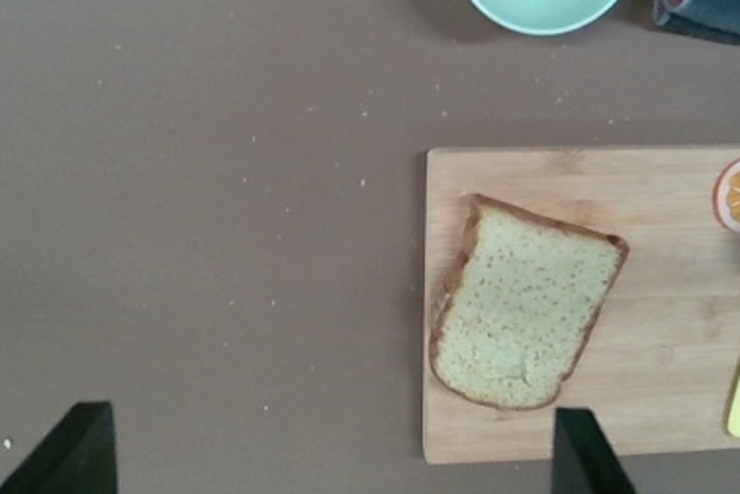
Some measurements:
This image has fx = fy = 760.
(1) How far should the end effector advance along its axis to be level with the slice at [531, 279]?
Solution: Ignoring sideways offset, the slice at [531, 279] is ahead of the fingertips along the gripper's axis by 13.8 inches.
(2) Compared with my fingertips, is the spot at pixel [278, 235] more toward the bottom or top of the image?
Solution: The spot at pixel [278, 235] is nearer the top of the image than the fingertips.
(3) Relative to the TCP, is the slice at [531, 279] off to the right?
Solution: yes
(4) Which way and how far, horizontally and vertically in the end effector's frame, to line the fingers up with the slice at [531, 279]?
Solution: To center the slice at [531, 279] on the tool axis, the gripper moves 4.4 inches right and 2.8 inches down.
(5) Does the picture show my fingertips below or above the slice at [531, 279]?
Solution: In the picture, the fingertips are below the slice at [531, 279].
